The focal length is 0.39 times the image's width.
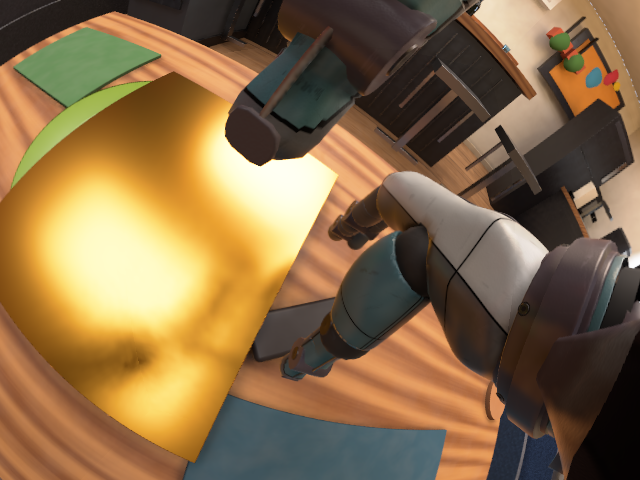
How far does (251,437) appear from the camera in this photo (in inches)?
7.02

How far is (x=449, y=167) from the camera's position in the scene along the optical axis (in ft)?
6.78

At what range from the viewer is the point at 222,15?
1037 millimetres

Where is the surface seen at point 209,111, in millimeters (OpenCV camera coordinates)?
(-159, -185, 300)

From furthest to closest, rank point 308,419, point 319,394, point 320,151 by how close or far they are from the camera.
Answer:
point 320,151 > point 319,394 > point 308,419

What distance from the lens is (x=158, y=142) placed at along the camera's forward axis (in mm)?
242

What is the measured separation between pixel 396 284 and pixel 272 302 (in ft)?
0.56

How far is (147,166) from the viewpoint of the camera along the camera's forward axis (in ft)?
0.74

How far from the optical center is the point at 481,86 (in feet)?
3.86

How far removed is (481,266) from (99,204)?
0.30 meters

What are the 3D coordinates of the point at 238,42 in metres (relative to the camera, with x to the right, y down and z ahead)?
(-0.536, -1.300, 1.213)

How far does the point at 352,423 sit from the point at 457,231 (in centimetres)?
27.1

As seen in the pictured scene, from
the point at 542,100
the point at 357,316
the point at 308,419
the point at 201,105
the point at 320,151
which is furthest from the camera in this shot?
the point at 542,100

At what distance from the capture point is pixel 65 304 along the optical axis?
0.13 m

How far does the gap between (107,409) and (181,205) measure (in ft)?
0.70

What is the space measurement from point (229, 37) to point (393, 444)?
2000mm

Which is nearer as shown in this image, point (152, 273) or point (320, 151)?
point (152, 273)

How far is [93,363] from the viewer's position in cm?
12.8

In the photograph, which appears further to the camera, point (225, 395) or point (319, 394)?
point (319, 394)

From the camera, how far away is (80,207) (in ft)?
0.55

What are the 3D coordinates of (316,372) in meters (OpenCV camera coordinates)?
(-0.002, 0.084, 0.143)

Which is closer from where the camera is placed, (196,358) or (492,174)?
(196,358)
